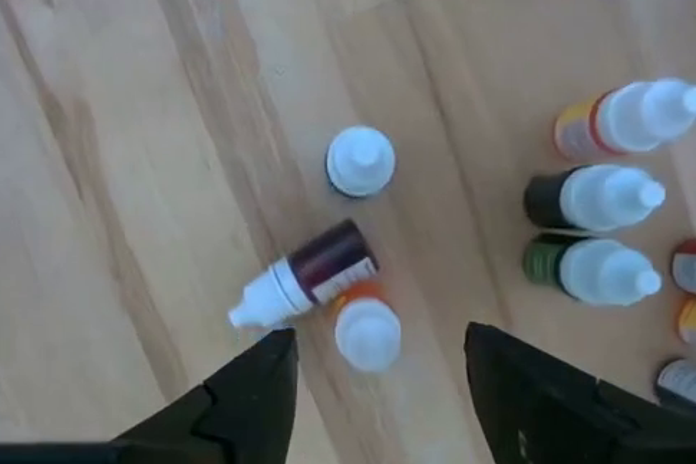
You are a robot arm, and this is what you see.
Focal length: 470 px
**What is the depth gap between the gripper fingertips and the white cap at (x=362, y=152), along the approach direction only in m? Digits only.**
0.017

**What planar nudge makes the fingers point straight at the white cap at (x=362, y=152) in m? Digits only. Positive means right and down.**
(-0.004, -0.041)

